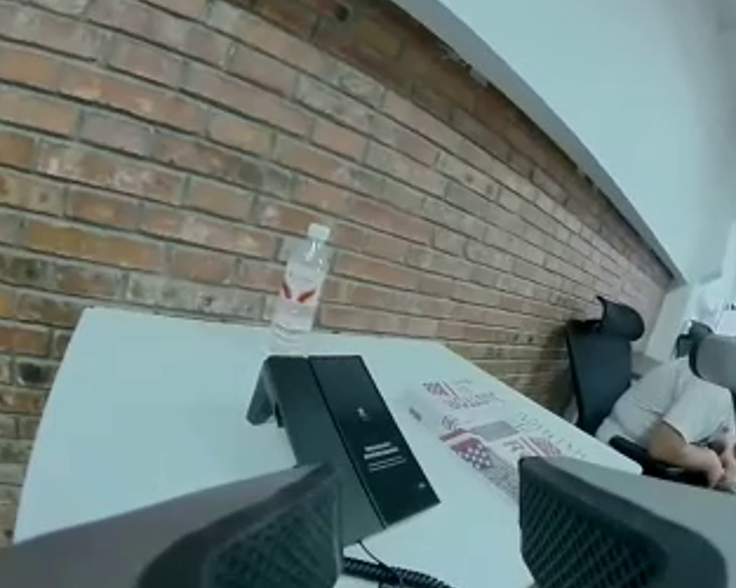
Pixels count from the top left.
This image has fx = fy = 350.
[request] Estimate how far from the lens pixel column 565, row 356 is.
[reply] 148 cm
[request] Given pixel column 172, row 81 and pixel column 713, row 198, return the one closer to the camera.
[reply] pixel column 172, row 81
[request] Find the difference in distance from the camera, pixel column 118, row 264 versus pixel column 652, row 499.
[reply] 50 cm
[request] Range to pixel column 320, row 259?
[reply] 57 cm
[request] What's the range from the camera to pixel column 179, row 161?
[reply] 55 cm
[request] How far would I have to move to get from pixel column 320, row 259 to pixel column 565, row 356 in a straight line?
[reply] 138 cm
